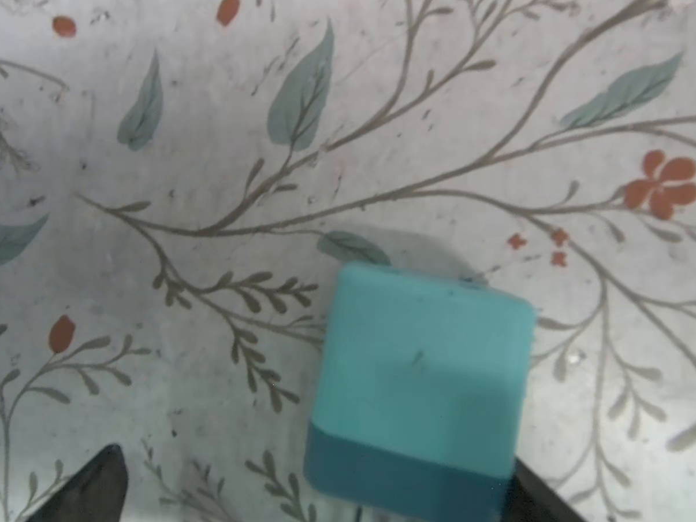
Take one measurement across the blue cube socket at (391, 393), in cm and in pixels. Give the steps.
True span ≈ 3.9 cm
Endpoints: (319, 379), (519, 418)
Span in the image = √((519 − 319)² + (418 − 379)²) = 204 px
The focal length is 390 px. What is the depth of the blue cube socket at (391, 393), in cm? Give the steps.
Distance from the camera = focal length × true span ÷ span in the image = 390 × 3.9 ÷ 204 = 7.5 cm
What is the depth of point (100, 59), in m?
0.11
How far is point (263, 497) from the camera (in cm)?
11.1
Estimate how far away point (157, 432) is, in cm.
11.5
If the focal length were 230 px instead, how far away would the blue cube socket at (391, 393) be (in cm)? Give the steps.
Distance from the camera = focal length × true span ÷ span in the image = 230 × 3.9 ÷ 204 = 4.4 cm
